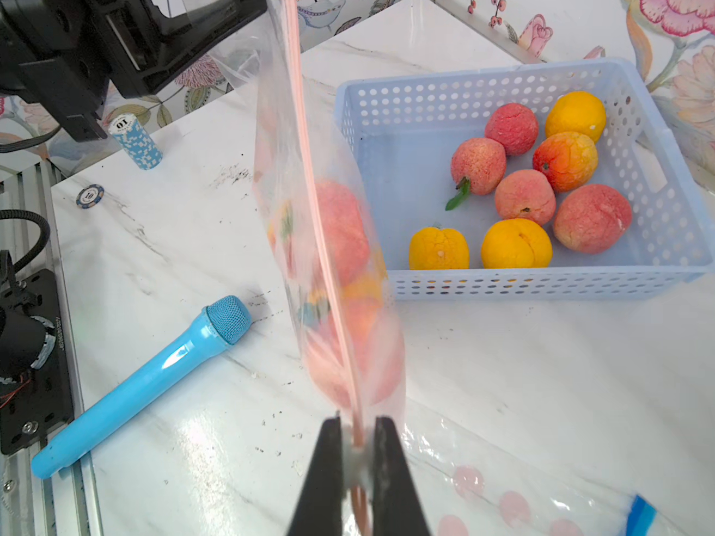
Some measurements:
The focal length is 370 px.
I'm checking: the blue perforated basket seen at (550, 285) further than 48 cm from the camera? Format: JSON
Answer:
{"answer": false}
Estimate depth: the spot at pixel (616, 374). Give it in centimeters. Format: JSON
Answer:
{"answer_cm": 34.9}
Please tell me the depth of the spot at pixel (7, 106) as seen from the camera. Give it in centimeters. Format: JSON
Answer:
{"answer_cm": 50.9}
